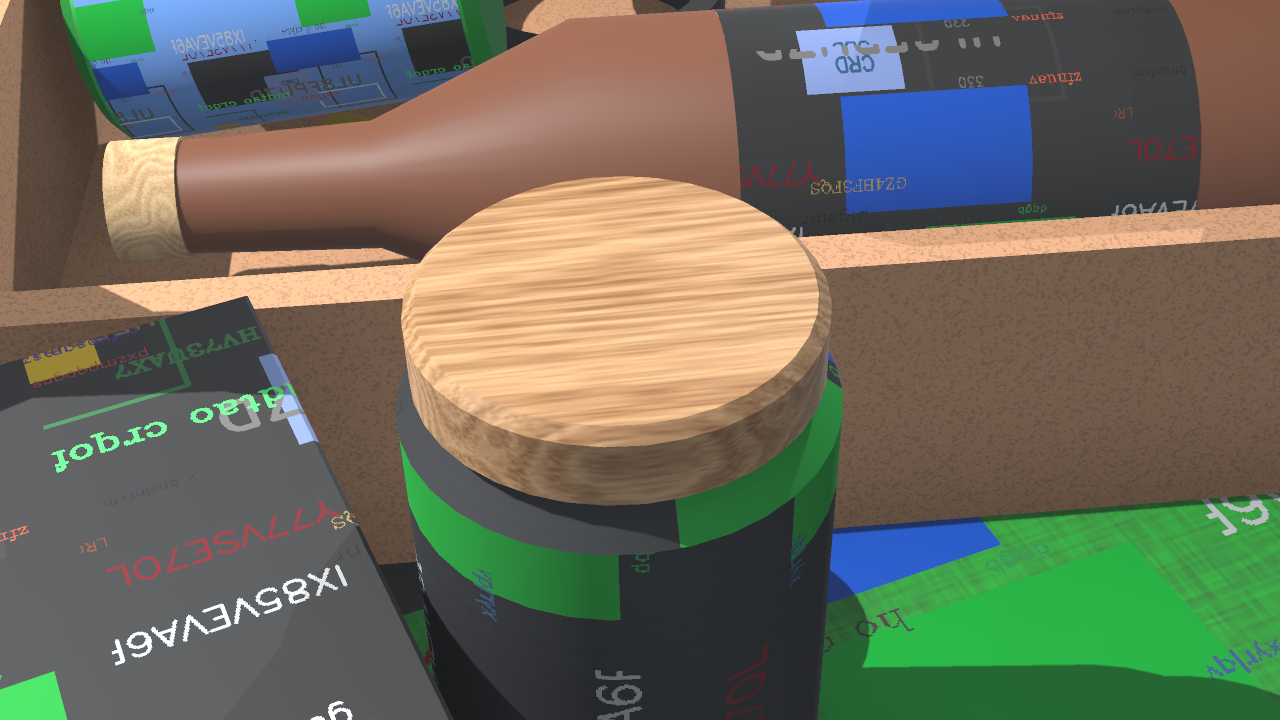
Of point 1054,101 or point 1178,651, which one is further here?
point 1054,101

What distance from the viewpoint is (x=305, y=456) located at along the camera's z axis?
281 mm

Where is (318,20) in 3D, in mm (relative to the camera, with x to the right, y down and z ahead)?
(-85, -90, 449)

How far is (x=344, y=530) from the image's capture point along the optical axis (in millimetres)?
268

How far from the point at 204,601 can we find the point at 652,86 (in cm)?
18.5

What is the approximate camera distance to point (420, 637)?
367mm

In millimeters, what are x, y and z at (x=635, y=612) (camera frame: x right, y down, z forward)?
(-1, 36, 245)

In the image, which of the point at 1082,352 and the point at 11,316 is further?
the point at 1082,352

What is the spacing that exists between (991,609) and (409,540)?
0.424ft

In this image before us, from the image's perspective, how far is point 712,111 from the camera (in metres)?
0.395

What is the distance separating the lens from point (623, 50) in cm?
40.2

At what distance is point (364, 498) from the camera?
0.370 metres

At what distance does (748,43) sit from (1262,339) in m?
0.135

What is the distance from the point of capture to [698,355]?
0.782ft

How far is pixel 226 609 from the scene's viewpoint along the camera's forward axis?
10.07 inches

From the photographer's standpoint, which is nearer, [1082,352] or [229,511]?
[229,511]

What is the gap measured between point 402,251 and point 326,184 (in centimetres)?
2.5
